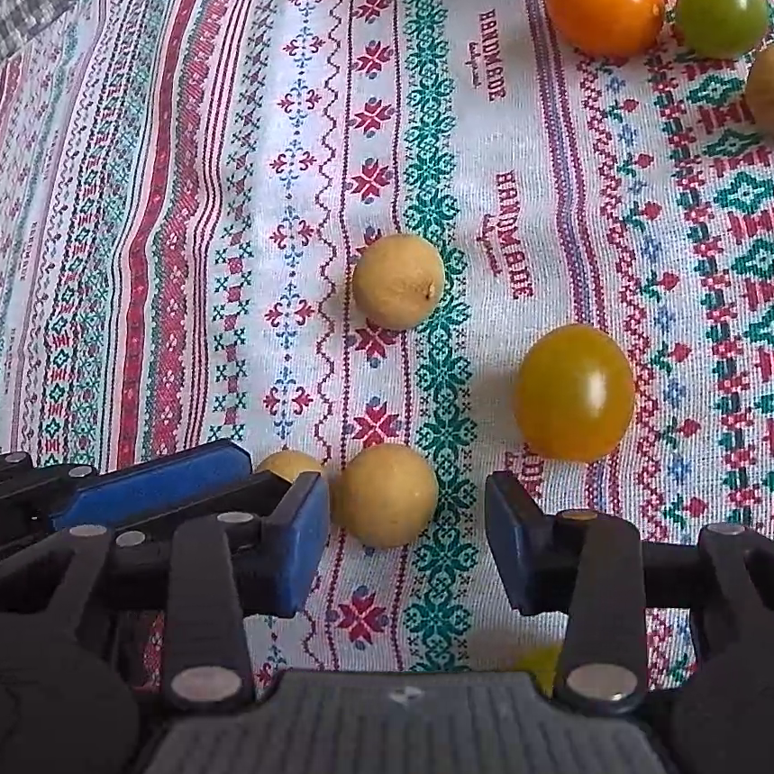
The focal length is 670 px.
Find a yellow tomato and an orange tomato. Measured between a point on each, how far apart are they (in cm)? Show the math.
Yellow tomato: pixel (575, 390), depth ≈ 14.3 cm
Orange tomato: pixel (605, 8), depth ≈ 16.7 cm
Difference in the image plane ≈ 10.5 cm
Depth difference = 16.7 - 14.3 = 2.4 cm
Straight-line distance = √(difference in the image plane² + depth difference²) = √(10.5² + 2.4²) = 10.8 cm
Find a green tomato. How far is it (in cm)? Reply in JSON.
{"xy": [722, 11], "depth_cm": 14.8}
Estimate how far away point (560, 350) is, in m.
0.148
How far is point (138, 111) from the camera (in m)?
0.332
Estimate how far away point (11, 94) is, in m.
0.504
